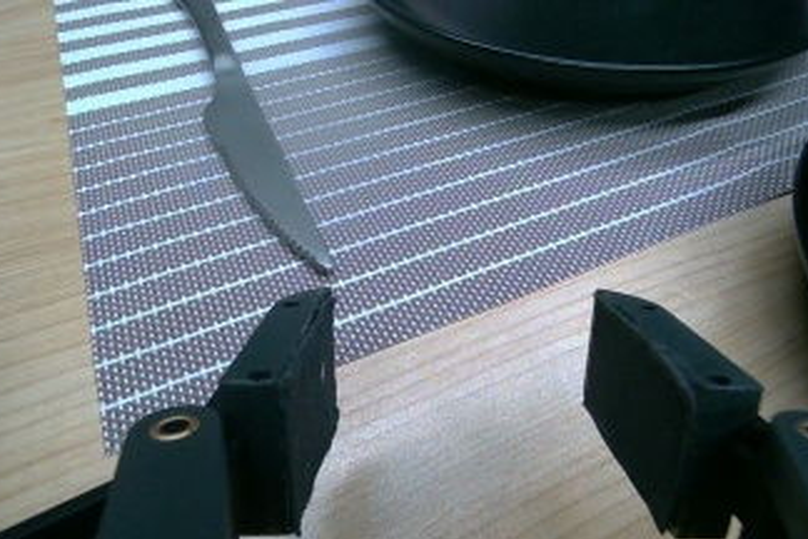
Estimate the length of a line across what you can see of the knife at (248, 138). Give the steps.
Physical size ≈ 2.1 cm
Edges: (219, 152), (271, 128)
Apparent size = sqrt((271 - 219)^2 + (152 - 128)^2) = 57 px
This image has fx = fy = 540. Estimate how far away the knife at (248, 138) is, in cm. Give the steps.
Distance = focal length * physical size / apparent size = 540 * 2.1 / 57 = 19.9 cm
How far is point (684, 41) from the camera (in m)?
0.225
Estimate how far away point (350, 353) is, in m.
0.137
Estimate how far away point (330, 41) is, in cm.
24.4
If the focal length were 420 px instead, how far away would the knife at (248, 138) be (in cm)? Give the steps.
Distance = focal length * physical size / apparent size = 420 * 2.1 / 57 = 15.5 cm
